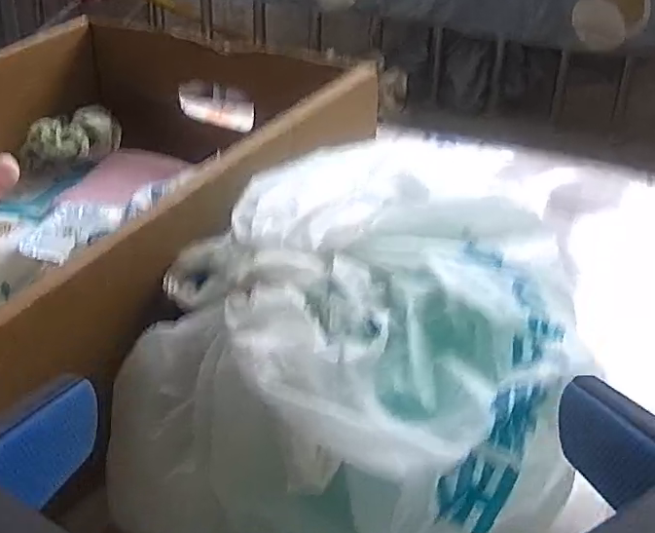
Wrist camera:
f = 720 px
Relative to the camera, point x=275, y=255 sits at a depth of 27.6 centimeters.
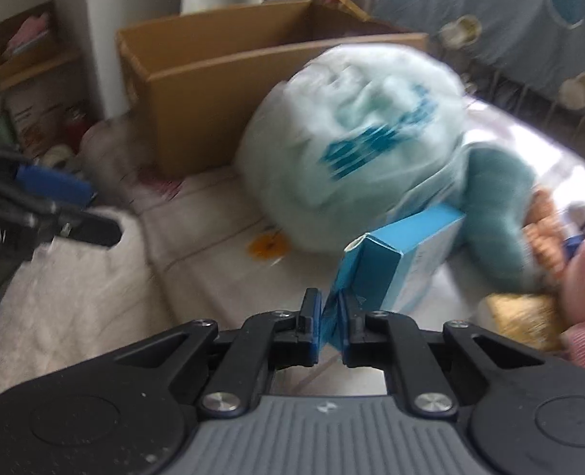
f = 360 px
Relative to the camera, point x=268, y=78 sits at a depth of 35.4 centimeters.
